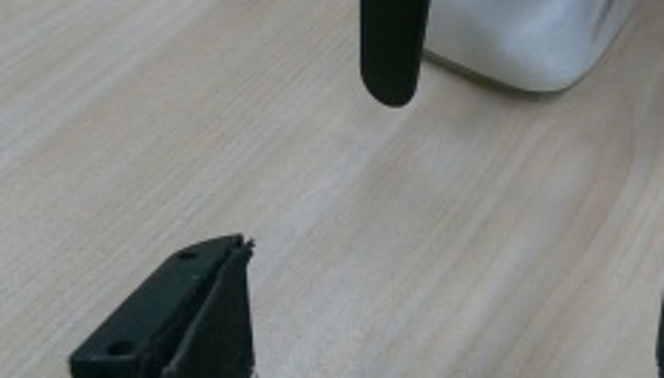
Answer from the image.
1. Say the depth of the point at (358, 316).
a. 0.09 metres
b. 0.14 metres
c. 0.22 metres
d. 0.34 metres
b
2. Could you estimate how far the point at (282, 248) is from the camera?
a. 0.26 metres
b. 0.09 metres
c. 0.16 metres
d. 0.06 metres
c
3. What depth does the camera see the point at (568, 359) at?
a. 0.13 metres
b. 0.23 metres
a
